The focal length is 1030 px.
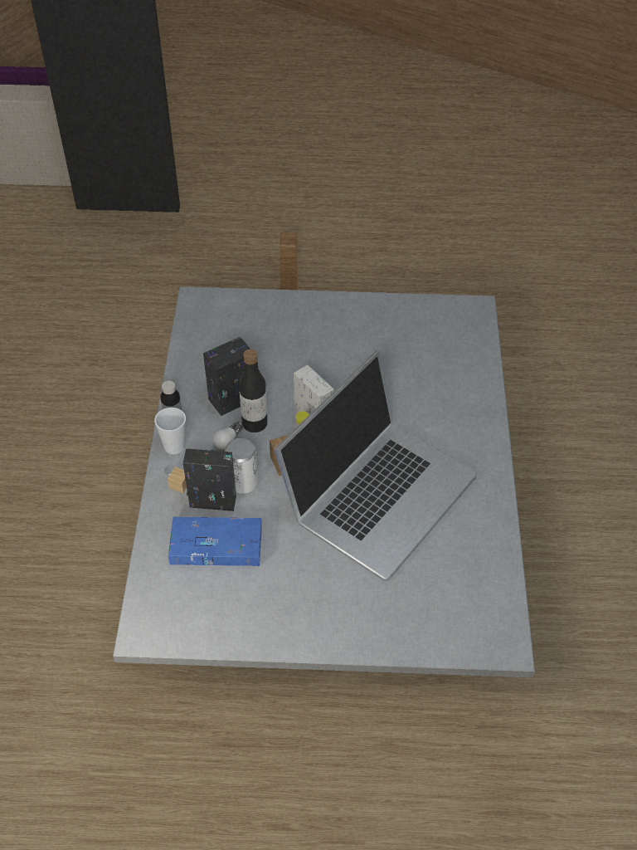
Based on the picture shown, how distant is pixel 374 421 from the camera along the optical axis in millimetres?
2315

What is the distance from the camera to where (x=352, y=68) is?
4714 mm

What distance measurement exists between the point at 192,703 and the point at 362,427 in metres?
0.966

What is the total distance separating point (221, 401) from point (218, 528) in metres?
0.341

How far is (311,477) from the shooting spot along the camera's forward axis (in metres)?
2.189

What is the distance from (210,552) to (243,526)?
9.2 cm

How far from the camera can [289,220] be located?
4.017 metres

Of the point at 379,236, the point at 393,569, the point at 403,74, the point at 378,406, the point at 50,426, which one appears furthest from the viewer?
the point at 403,74

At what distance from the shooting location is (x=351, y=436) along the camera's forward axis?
2260mm

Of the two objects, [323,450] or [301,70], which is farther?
[301,70]

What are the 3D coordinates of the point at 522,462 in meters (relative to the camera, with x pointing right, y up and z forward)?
(0.649, -0.120, 3.260)

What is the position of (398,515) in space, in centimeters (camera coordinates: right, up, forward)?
(17.3, -19.6, 221.7)

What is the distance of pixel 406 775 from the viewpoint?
2.615 meters

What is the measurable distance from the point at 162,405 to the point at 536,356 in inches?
65.03

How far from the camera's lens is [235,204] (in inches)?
160.52

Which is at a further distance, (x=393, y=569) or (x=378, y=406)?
(x=378, y=406)

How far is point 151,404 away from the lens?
3405 millimetres
